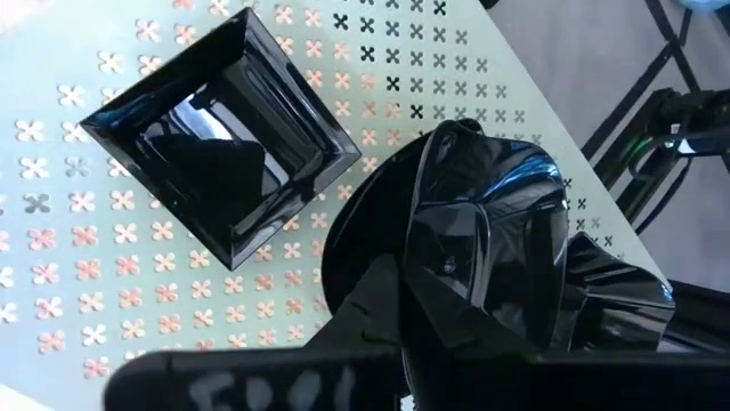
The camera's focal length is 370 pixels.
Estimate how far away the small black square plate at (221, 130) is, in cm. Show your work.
Physical span ≈ 6.1 cm
Opposite edges: (164, 65), (293, 214)
Span in the image = sqrt((293 - 164)^2 + (214 - 65)^2) = 197 px
Depth = focal length * physical span / span in the image = 370 * 6.1 / 197 = 11.5 cm
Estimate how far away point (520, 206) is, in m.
0.128
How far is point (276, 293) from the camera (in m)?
0.143
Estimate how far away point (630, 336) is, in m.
0.179
